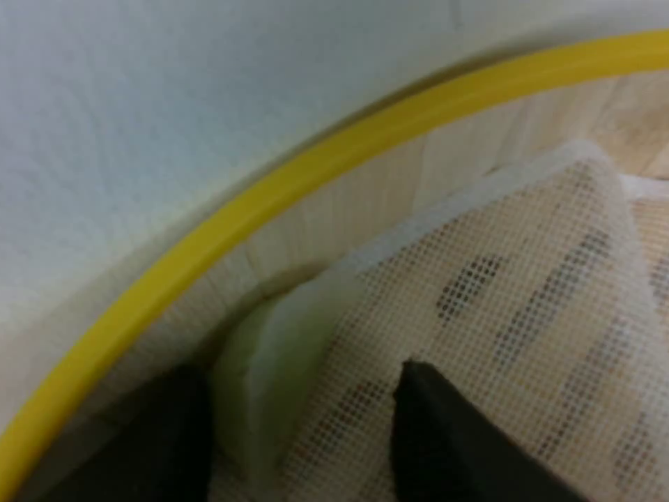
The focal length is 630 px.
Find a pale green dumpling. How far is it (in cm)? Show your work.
Pixel: (271, 347)
Edge pixels: (220, 355), (310, 390)
Size in pixels = sqrt((310 - 220)^2 + (390 - 355)^2) = 97 px
Real size: about 1.9 cm
Depth = focal length * real size / size in pixels = 630 * 1.9 / 97 = 12.3 cm
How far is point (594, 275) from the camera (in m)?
0.12
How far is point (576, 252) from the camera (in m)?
0.13
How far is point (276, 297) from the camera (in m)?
0.12
